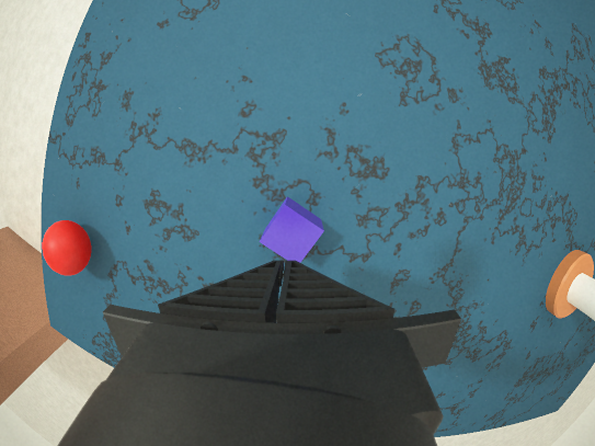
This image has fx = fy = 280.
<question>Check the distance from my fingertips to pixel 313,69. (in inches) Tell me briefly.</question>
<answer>Straight-line range from the fingertips to pixel 313,69: 5.6 in.</answer>
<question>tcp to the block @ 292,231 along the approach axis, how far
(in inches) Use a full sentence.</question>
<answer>Along the gripper's pointing direction, the block @ 292,231 lies ahead of the fingertips by 2.0 in.</answer>
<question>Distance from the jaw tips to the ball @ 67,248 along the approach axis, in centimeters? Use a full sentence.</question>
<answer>Depth-wise, along the approach, the ball @ 67,248 lies in front of the fingers by 3.8 cm.</answer>
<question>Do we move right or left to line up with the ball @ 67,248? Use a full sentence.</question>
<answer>Aligning the TCP with the ball @ 67,248 requires a shift to the left.</answer>
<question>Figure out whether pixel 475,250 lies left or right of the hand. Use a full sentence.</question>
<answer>To center on pixel 475,250, the arm must translate right.</answer>
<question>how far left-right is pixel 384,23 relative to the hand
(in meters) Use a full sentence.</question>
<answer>Seen from the wrist camera, pixel 384,23 is offset from the fingertips by 0.073 m right.</answer>
